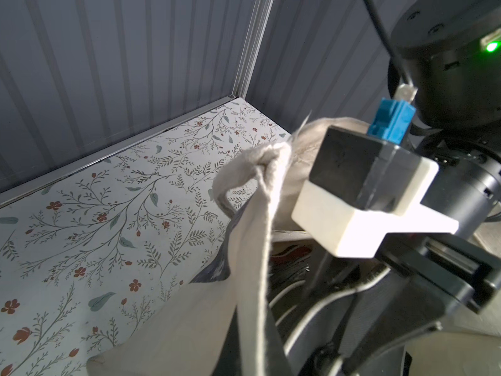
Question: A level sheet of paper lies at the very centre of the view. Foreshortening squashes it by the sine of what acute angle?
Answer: 47°.

